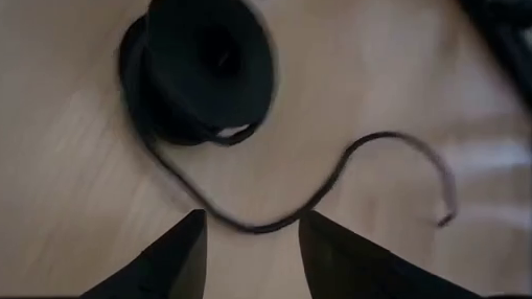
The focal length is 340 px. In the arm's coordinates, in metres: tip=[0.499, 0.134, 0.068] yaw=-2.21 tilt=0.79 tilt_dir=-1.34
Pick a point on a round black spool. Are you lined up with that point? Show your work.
Round black spool: at (195, 63)
Where the gripper would land, going straight down: (176, 230)
Error right in the picture ≈ -0.009 m, ignoring height (the point only appears right of the landing spot because of the viewpoint)
Error up in the picture ≈ 0.067 m
Picture right, in the arm's axes = (cos(yaw), sin(yaw)) = (cos(-2.21), sin(-2.21)) = (-0.597, -0.803)
Picture up, in the arm's axes = (-sin(yaw), cos(yaw)) = (0.803, -0.597)
Move = error right · picture right + error up · picture up = -0.009 · (-0.597, -0.803) + 0.067 · (0.803, -0.597) = (0.059, -0.033) m
New position = tip + move = (0.499, 0.134) + (0.059, -0.033) = (0.558, 0.101) m
Distance to move = √(0.059² + (-0.033)²) = 0.068 m
Lined up (within 0.02 m)? 0.068 ≥ 0.02, so no
